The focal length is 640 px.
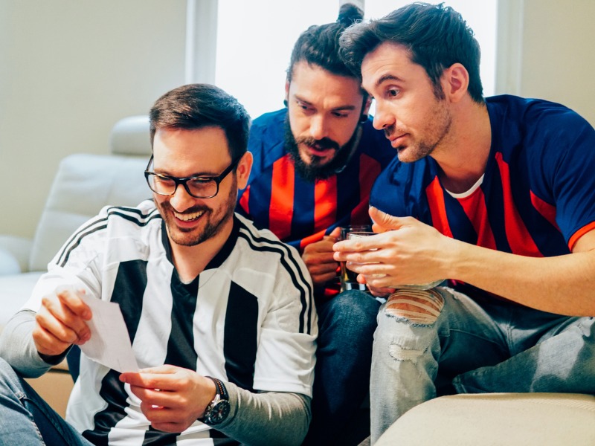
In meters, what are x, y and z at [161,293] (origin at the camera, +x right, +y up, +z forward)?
(-0.31, -0.16, 1.46)

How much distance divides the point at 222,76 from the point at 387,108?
5.77ft

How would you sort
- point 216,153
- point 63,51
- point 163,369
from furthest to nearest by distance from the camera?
point 63,51, point 216,153, point 163,369

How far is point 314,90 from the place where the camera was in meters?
1.77

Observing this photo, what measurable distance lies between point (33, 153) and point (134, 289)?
2030 mm

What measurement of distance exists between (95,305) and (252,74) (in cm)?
216

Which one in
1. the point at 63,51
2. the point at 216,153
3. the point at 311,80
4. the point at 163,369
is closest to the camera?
the point at 163,369

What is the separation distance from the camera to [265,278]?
57.8 inches

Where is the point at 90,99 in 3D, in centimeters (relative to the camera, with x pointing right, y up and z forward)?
(-101, 60, 310)

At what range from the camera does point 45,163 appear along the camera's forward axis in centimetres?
318

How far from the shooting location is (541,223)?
1.51 metres

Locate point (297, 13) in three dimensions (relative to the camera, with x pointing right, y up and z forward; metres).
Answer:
(0.00, 1.02, 3.08)

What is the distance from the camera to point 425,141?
158cm

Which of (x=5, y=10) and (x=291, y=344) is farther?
(x=5, y=10)

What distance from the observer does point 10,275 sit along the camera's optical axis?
2.54m

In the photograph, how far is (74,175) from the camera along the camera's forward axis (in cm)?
271

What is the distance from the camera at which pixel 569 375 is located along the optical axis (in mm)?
1326

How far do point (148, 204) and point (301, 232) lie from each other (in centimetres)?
45

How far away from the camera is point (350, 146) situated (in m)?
1.85

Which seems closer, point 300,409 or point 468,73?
point 300,409

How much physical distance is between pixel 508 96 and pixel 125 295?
109 centimetres

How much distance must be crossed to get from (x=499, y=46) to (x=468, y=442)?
7.11 feet

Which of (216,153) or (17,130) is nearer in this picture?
(216,153)
